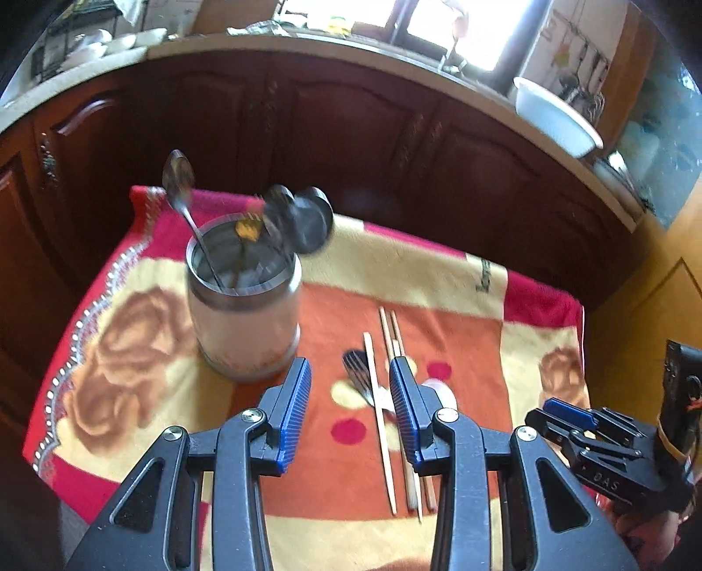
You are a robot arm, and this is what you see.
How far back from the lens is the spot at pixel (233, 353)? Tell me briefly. 200 mm, roughly.
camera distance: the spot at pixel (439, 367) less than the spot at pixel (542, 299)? yes
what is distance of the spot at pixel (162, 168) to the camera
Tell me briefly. Looks like 631 mm.
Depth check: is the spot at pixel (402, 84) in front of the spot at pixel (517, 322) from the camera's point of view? no
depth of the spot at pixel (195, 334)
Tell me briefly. 253 mm.
